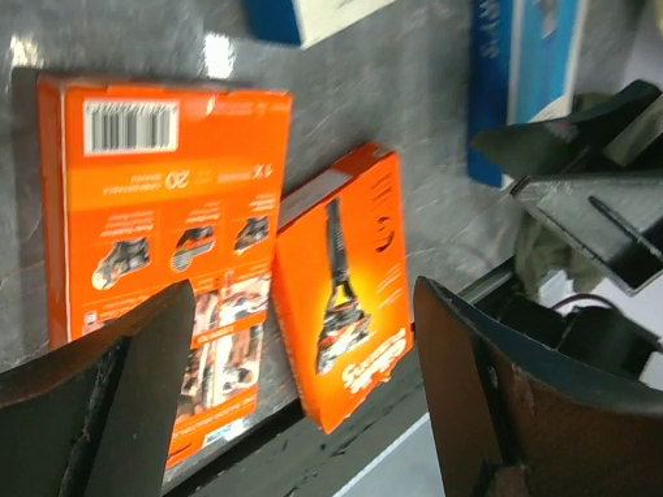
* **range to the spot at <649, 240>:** 27 cm
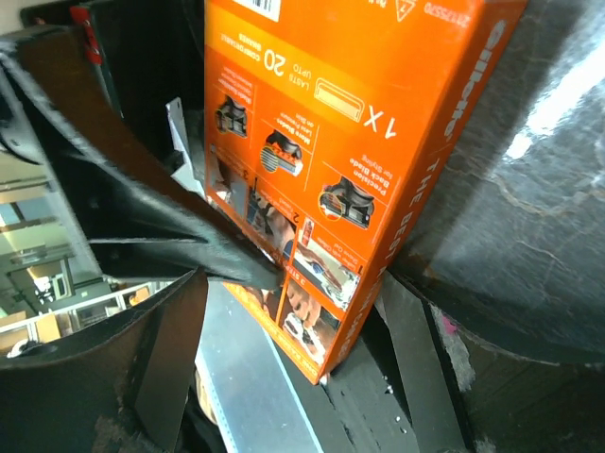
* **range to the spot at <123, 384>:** 8 cm
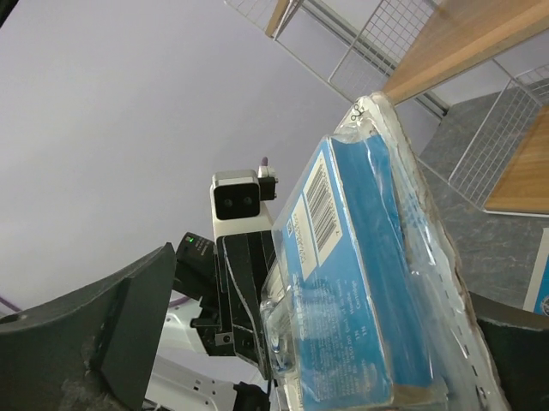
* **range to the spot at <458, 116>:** 75 cm
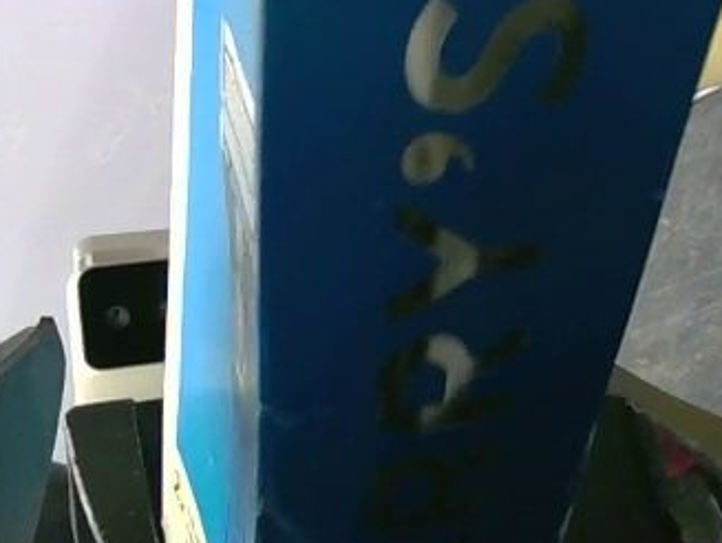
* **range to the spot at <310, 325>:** 7 cm
